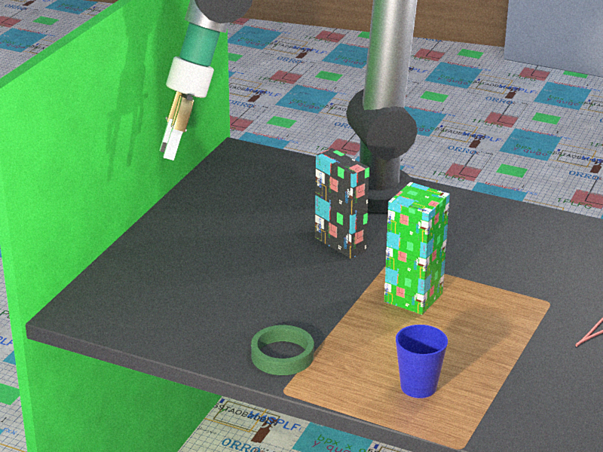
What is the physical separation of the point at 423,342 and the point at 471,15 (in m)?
2.682

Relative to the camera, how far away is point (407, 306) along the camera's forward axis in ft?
7.036

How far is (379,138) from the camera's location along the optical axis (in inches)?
91.68

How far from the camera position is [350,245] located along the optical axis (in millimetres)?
2262

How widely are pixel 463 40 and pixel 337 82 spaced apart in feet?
1.751

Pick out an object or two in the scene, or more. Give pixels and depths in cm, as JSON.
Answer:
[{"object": "cup", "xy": [420, 358], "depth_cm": 190.9}]

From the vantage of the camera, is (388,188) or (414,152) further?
(414,152)

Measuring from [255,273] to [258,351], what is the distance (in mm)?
251

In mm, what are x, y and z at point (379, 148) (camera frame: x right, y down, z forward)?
(135, -135, 2338)

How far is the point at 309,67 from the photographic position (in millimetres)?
4366

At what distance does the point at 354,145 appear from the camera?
390.8 centimetres

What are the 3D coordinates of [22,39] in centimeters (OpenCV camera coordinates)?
(-93.7, -62.6, 454.5)

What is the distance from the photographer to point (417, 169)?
3.791 m

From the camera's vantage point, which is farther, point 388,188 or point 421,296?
point 388,188

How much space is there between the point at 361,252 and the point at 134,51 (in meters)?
0.506

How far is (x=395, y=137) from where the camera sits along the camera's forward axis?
2.337 metres

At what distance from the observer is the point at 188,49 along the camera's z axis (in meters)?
2.218

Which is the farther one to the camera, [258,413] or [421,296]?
[258,413]
